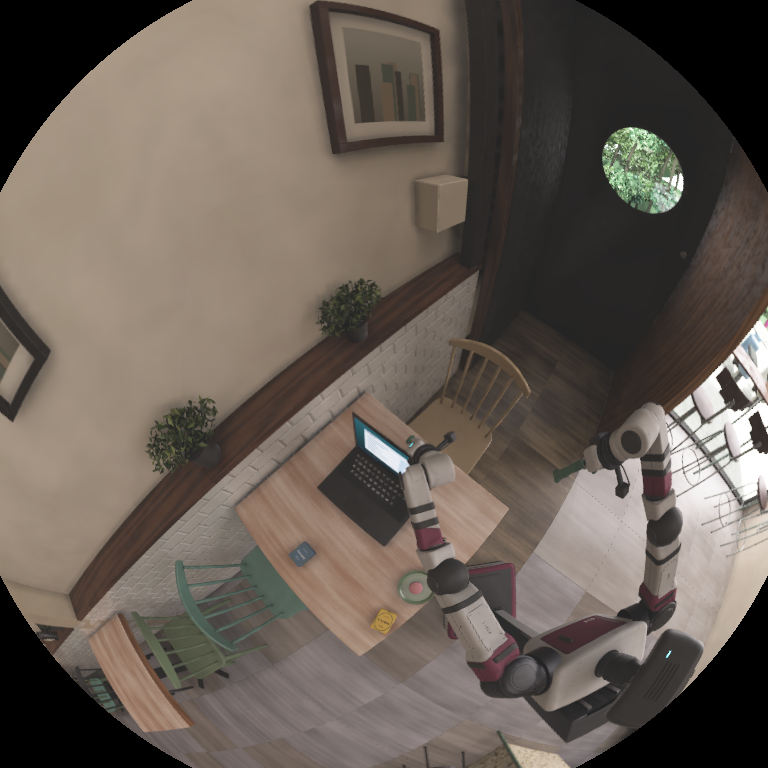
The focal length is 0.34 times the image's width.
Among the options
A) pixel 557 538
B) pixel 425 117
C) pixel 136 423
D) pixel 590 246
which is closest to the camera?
pixel 136 423

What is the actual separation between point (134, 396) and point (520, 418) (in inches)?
85.94

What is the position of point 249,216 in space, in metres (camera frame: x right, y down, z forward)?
(-0.340, -0.423, 0.495)

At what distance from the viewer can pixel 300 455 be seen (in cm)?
97.4

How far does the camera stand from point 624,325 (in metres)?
1.554

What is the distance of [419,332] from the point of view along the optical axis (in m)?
1.184

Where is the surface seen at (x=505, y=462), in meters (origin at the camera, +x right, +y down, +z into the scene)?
(0.845, 0.546, 1.607)

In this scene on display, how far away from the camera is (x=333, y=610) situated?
0.636 metres

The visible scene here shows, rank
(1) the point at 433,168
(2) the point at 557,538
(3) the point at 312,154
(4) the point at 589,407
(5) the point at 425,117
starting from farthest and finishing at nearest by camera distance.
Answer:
(4) the point at 589,407, (2) the point at 557,538, (1) the point at 433,168, (5) the point at 425,117, (3) the point at 312,154

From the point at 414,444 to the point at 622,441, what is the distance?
46.5 centimetres

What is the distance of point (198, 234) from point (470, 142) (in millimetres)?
1037

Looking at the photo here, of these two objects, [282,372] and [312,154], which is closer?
[312,154]

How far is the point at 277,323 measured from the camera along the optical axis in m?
0.777

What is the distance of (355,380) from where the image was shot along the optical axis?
1022mm

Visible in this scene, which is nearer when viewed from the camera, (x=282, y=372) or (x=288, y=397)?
(x=288, y=397)

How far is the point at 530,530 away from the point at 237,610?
209.2cm

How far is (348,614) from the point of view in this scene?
2.057ft

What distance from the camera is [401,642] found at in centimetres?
100.3

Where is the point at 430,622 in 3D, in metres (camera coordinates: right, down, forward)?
(0.280, 1.438, 1.071)

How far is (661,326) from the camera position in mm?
1107

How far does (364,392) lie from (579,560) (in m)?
1.856

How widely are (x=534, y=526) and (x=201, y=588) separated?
2.255 m

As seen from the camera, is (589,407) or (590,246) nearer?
(590,246)
